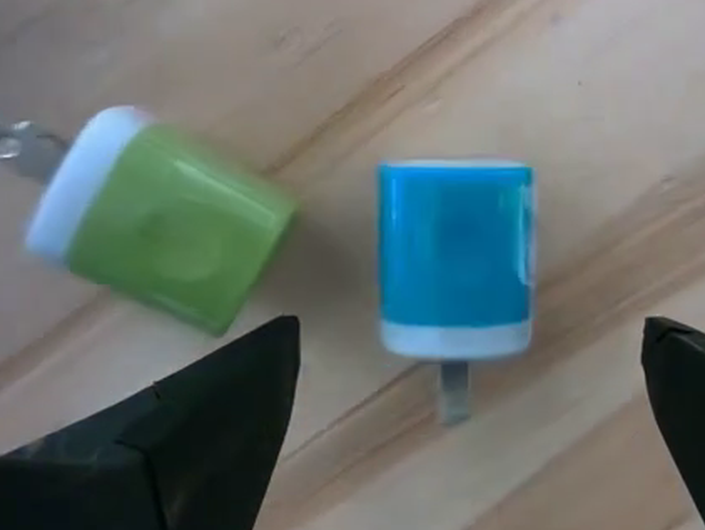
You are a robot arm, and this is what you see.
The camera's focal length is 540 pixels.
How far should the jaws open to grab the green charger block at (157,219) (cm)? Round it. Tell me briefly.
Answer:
3cm or so.
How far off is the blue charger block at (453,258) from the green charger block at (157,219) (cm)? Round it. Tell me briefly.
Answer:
About 5cm, straight-line.
